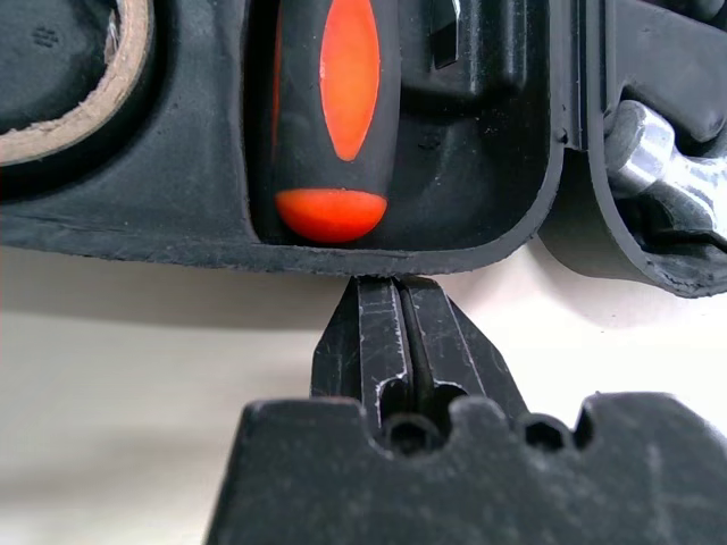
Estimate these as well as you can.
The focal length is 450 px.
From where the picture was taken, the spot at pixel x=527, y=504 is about 5 centimetres away.
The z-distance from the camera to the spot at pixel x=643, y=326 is 16 centimetres.
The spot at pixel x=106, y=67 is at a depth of 8 centimetres.
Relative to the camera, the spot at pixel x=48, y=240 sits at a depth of 7 centimetres.
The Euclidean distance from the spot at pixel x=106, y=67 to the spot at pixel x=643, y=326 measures 17 centimetres.
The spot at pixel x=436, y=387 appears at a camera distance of 7 centimetres.
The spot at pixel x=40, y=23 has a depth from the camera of 8 centimetres.
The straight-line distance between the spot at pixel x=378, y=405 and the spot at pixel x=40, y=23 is 8 centimetres.
